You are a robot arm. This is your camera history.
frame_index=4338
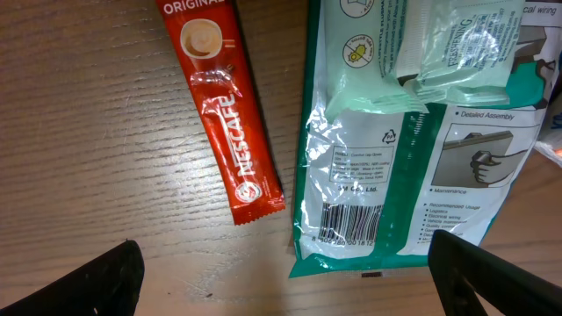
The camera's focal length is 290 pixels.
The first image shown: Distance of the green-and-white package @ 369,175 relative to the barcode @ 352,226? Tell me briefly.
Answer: Estimated: 3.6 cm.
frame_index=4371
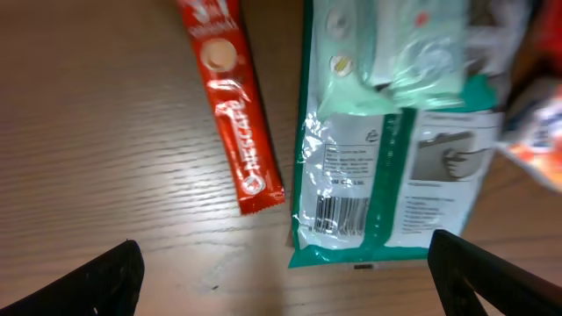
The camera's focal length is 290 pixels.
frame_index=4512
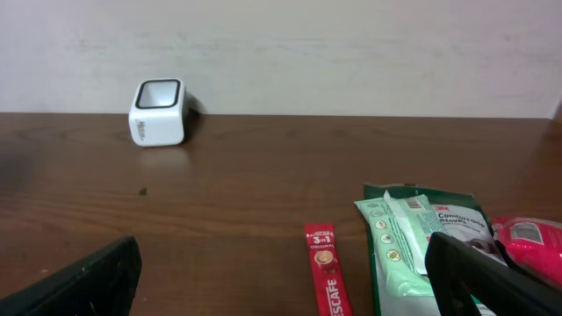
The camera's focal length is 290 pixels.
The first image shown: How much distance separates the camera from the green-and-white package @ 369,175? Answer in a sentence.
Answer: Its depth is about 16.1 cm.
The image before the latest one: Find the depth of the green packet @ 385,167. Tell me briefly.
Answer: 19.0 cm from the camera.
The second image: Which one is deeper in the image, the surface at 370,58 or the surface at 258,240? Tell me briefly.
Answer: The surface at 258,240, by depth.
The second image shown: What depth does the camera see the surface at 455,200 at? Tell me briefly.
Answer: 20.0 cm.
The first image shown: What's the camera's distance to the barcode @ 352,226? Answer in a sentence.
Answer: That's 17.6 cm.
